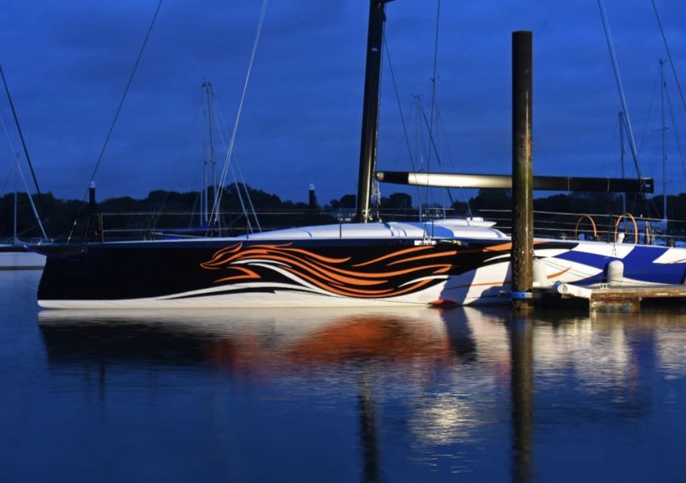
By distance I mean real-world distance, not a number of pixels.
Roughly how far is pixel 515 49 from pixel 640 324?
208 inches

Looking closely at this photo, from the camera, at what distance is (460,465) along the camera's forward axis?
5.84 metres

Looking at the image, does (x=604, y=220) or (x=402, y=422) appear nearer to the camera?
(x=402, y=422)

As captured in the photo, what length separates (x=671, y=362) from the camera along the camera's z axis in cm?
1013

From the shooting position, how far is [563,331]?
13183mm

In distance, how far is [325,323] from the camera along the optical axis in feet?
47.5

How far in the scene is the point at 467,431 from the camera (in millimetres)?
6768

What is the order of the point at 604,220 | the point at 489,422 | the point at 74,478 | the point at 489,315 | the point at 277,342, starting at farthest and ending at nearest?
the point at 604,220
the point at 489,315
the point at 277,342
the point at 489,422
the point at 74,478

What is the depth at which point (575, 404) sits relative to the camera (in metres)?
7.72

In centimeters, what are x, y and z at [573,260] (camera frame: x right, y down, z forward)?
(431, 35, 1774)

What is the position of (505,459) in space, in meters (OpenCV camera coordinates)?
(1.02, 1.38, 5.96)

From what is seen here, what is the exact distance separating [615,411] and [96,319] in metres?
9.97

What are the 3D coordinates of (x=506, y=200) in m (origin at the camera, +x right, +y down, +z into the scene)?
(7.48, -1.88, 43.33)

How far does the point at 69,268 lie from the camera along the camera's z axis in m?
16.9

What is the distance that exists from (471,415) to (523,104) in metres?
9.95

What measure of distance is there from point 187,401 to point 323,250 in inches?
359

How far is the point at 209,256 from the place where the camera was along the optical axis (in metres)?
16.9

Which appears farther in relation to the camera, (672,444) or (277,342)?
(277,342)

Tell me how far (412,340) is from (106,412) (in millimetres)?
5419

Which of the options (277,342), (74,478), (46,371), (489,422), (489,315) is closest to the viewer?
(74,478)

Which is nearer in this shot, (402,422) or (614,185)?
(402,422)

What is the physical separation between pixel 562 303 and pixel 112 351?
8.93m

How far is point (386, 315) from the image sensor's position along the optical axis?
619 inches
